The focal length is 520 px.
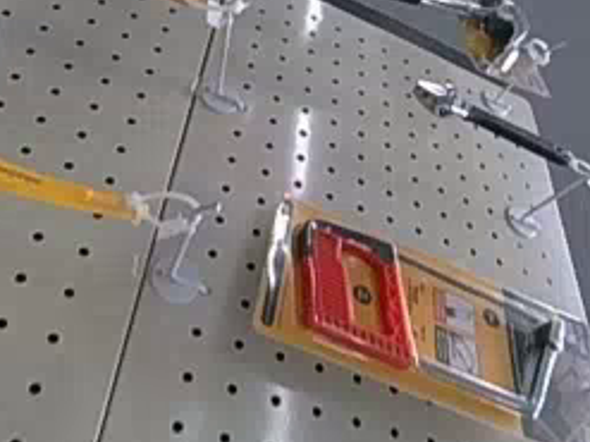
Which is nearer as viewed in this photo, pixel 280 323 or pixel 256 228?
pixel 280 323

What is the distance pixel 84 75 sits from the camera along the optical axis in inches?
14.89

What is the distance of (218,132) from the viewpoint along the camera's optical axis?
0.41 metres

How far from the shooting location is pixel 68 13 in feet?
1.32

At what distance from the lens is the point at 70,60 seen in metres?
0.38

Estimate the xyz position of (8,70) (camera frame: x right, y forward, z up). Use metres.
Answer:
(-0.205, 0.347, 0.108)

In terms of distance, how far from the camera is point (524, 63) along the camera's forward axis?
0.55 metres

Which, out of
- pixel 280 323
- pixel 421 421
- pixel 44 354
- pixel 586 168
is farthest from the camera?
pixel 586 168

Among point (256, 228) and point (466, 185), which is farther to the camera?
point (466, 185)

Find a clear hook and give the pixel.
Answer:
[177, 283]

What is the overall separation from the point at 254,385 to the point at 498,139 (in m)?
0.42

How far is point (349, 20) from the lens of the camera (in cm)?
59.3

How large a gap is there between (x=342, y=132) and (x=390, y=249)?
14.7 centimetres

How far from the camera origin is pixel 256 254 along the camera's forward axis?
37.2 centimetres

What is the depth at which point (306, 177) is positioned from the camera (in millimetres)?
434

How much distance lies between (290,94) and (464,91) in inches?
9.87

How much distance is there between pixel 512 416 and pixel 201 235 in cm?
24.9

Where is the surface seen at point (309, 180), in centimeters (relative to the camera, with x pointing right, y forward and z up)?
(1.0, 43.4, 3.3)
